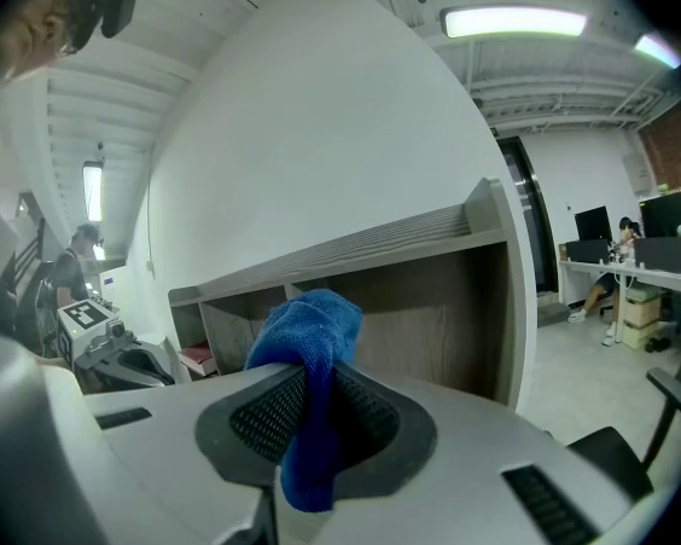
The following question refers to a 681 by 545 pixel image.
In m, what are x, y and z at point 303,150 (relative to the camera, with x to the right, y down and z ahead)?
(-0.081, -0.281, 0.369)

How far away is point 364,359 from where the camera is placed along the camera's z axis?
0.35 m

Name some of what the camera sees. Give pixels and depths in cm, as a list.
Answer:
- shelf [423, 287]: 29.3 cm
- cloth [309, 359]: 9.7 cm

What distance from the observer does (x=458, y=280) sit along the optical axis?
10.57 inches

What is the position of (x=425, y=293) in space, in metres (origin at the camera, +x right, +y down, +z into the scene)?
(0.143, 0.034, 0.292)

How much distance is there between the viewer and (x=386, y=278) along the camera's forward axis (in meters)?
0.32

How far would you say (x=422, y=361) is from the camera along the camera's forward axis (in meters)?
0.30

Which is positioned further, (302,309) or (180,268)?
(180,268)

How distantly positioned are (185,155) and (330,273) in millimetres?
1120

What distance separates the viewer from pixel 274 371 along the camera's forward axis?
0.09m

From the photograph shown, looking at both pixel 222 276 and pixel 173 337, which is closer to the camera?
pixel 222 276

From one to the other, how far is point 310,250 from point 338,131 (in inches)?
10.40

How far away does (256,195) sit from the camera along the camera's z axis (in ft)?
1.46

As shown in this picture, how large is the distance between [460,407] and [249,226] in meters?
0.54

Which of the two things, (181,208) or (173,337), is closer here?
(181,208)

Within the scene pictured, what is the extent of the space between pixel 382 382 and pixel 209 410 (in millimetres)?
74

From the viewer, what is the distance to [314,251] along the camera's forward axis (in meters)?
0.37

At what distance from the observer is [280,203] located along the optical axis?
0.41 m
